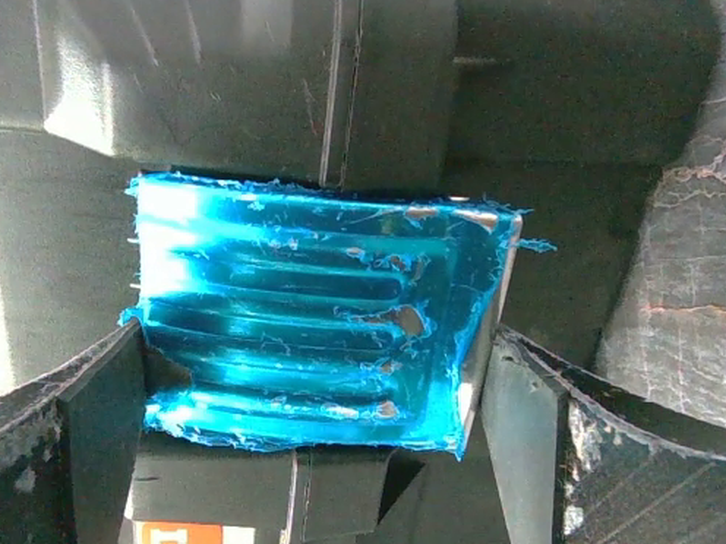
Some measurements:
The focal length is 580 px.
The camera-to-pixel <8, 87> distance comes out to 11.5 cm.
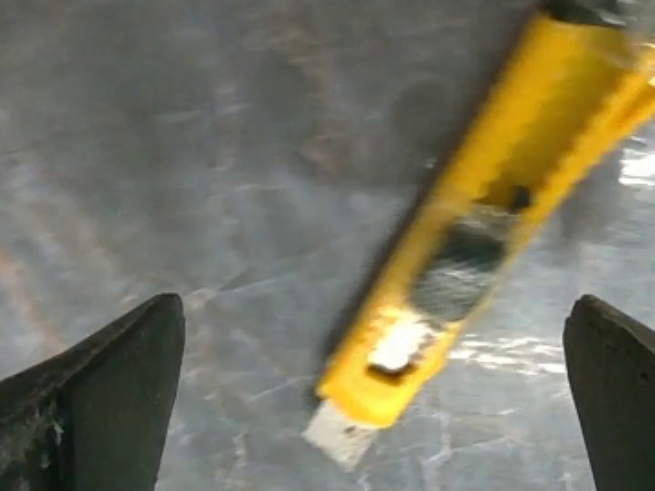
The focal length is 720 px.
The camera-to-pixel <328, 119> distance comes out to 14.7 cm.
